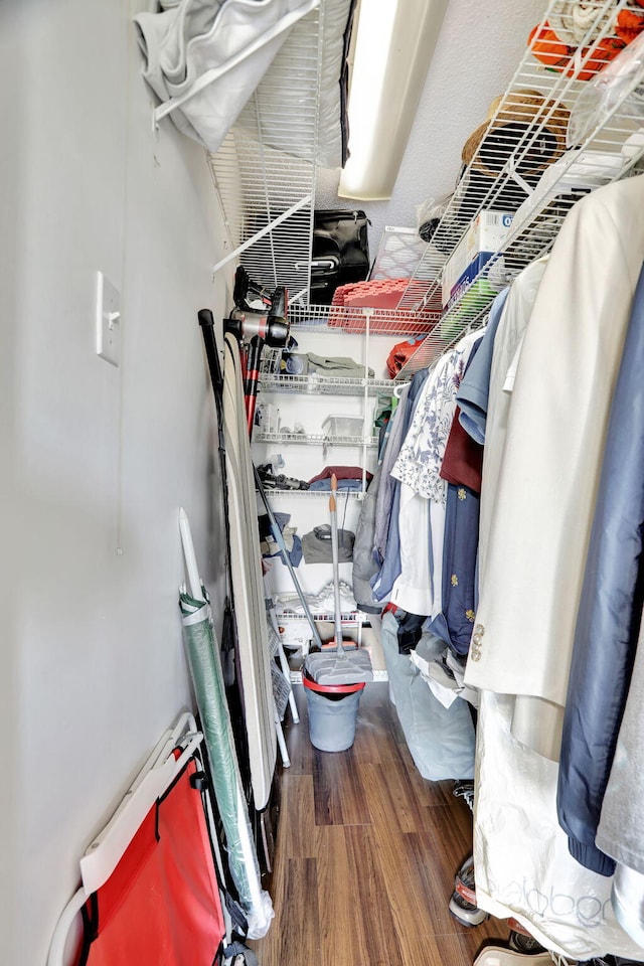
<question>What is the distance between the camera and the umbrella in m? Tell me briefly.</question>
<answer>Roughly 0.93 m.</answer>
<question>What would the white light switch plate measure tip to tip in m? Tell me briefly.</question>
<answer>0.13 m or so.</answer>
